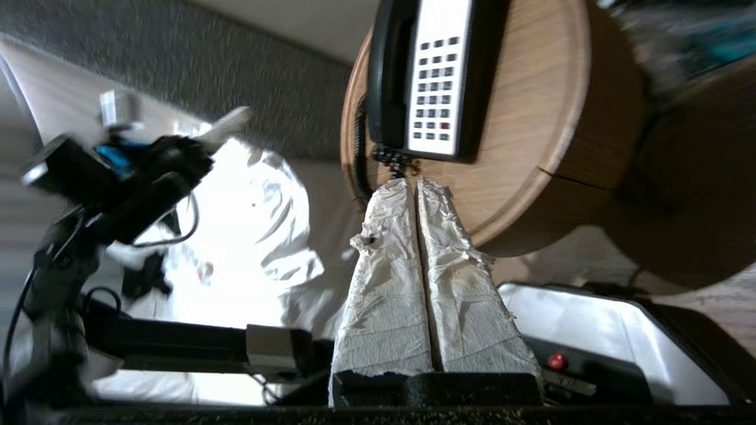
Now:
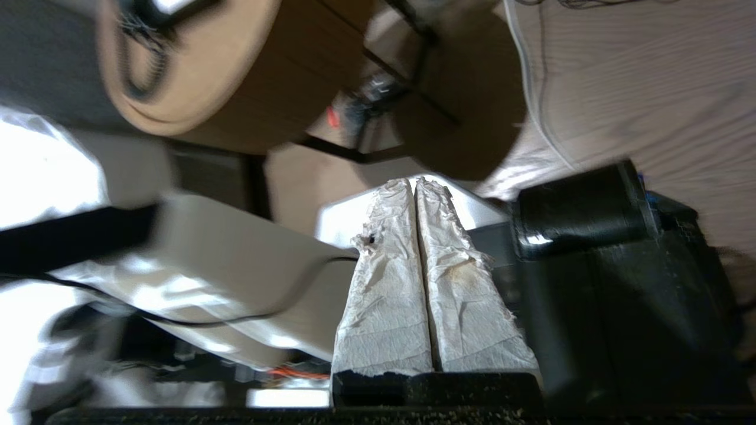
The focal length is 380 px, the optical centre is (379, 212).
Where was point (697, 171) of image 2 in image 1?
out of view
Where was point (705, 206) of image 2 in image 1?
out of view
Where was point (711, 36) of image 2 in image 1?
out of view
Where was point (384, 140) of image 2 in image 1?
hidden
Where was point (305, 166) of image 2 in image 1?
hidden
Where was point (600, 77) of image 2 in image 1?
out of view
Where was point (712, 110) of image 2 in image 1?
out of view
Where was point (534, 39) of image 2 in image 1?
out of view
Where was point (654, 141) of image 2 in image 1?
out of view
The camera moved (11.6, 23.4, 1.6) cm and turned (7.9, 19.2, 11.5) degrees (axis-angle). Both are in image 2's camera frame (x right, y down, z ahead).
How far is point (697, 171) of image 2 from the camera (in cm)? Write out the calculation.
In image 1: out of view, so can't triangulate
Estimated depth ≈ 66.6 cm
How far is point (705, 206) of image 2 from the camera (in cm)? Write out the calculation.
In image 1: out of view, so can't triangulate
Estimated depth ≈ 65.9 cm
